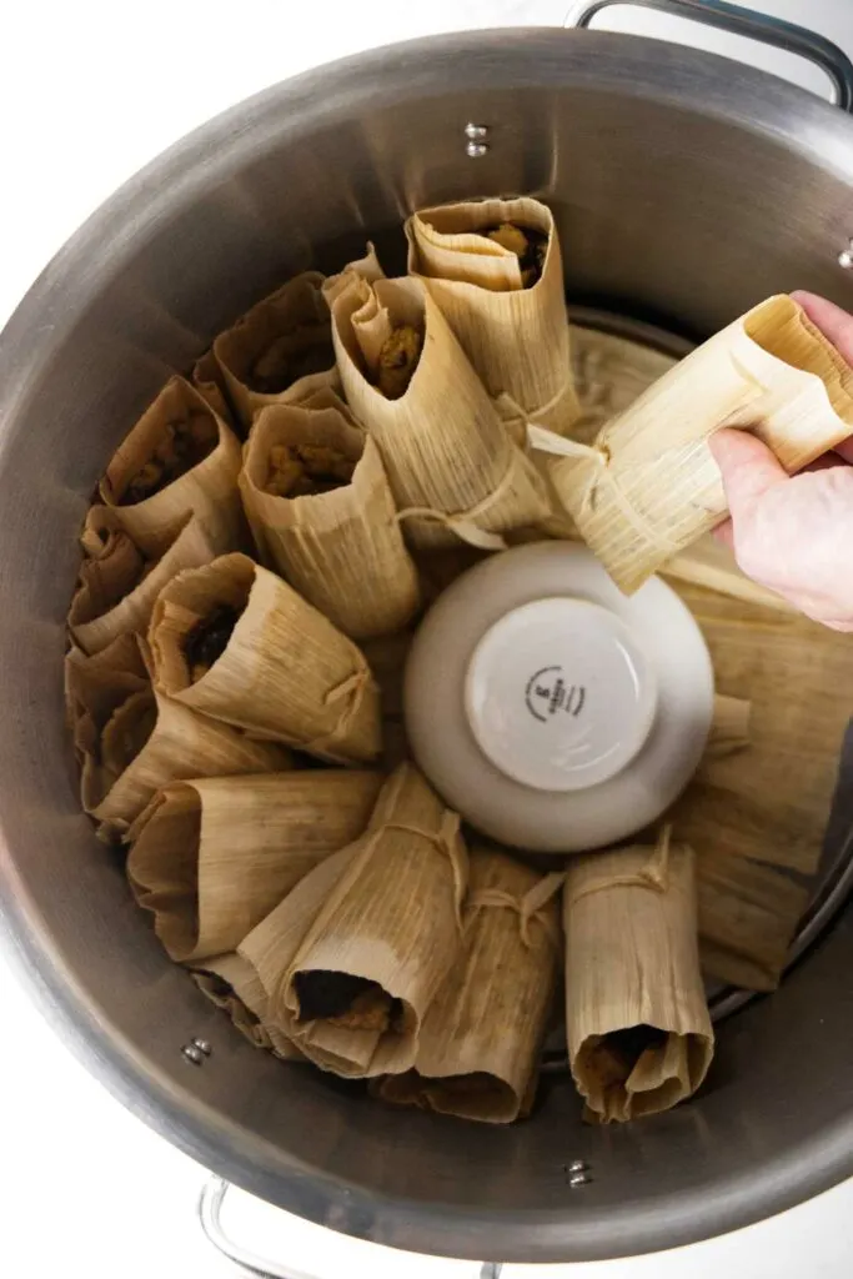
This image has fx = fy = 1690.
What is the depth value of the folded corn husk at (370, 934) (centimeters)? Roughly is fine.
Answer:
Roughly 64 centimeters.
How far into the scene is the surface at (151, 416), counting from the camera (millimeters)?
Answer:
It's about 673 millimeters away.
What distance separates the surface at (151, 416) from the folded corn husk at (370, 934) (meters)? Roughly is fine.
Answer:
Somewhere around 0.22 meters.
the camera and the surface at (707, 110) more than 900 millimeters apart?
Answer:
no
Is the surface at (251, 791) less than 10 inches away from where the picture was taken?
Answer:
no
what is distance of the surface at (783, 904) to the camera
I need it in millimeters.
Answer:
It's 730 millimeters away.
